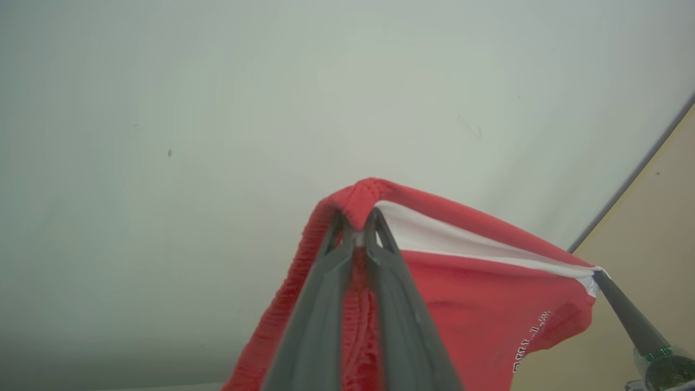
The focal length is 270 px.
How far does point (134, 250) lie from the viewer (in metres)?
0.325

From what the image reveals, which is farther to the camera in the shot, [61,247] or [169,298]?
[169,298]

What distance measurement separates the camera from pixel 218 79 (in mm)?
285

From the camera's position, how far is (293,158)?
36.5 cm

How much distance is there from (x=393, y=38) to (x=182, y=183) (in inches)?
12.69

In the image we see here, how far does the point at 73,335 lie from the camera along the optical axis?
33.3 centimetres

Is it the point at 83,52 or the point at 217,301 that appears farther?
the point at 217,301

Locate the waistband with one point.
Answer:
(467, 239)

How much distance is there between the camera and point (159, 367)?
0.420 meters

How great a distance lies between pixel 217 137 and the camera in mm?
311

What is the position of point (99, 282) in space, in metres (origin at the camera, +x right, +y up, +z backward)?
(-0.319, -0.125, -0.322)

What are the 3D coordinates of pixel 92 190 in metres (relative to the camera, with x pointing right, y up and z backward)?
(-0.283, -0.005, -0.279)

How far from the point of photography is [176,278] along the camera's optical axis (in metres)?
0.366

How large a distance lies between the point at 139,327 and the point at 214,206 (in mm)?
225

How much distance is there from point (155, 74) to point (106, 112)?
6.3 cm

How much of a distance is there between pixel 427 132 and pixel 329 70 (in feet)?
0.658

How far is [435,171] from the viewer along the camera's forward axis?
1.648 ft

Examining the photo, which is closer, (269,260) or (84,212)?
(84,212)
